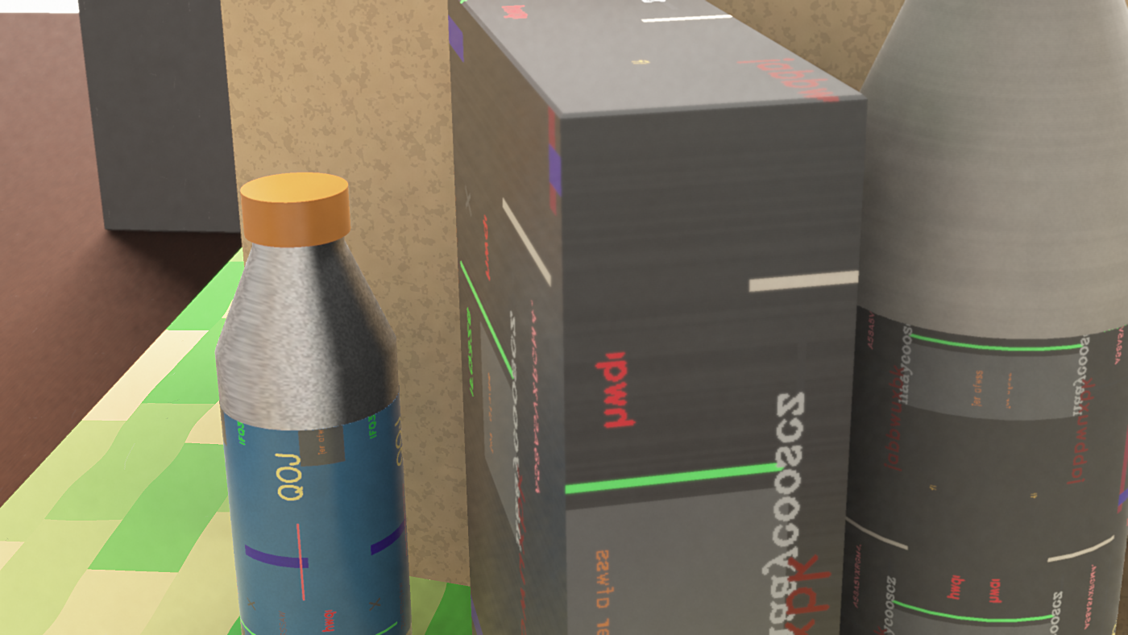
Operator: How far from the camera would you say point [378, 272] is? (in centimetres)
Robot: about 52.9 cm
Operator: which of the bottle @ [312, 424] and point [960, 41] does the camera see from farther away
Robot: the bottle @ [312, 424]
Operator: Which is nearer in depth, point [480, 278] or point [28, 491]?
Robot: point [480, 278]
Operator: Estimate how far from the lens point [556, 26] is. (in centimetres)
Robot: about 39.0 cm
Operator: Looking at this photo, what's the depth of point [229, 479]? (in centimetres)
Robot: about 48.0 cm
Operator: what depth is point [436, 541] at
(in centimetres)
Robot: about 55.8 cm
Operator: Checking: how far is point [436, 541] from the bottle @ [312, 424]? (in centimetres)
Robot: about 11.4 cm
